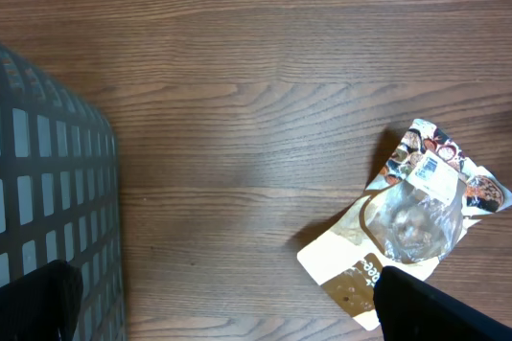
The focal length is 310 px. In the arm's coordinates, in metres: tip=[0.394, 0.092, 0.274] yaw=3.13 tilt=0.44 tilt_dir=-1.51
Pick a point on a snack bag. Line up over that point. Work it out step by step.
Snack bag: pixel (430, 193)
Spot straight below the gripper: (231, 192)
Gap right in the image ≈ 0.190 m
Gap up in the image ≈ 0.008 m
Image right, in the arm's axes = (cos(yaw), sin(yaw)) = (cos(3.13), sin(3.13)) = (-1.000, 0.012)
Image up, in the arm's axes = (-sin(yaw), cos(yaw)) = (-0.012, -1.000)
Move = gap right × image right + gap up × image up = 0.190 × (-1.000, 0.012) + 0.008 × (-0.012, -1.000) = (-0.190, -0.006) m
Goal = tip + move = (0.394, 0.092) + (-0.190, -0.006) = (0.204, 0.086) m
Length of the move = √((-0.190)² + (-0.006)²) = 0.190 m
Lined up before the move (within 0.02 m)? 0.190 ≥ 0.02, so no
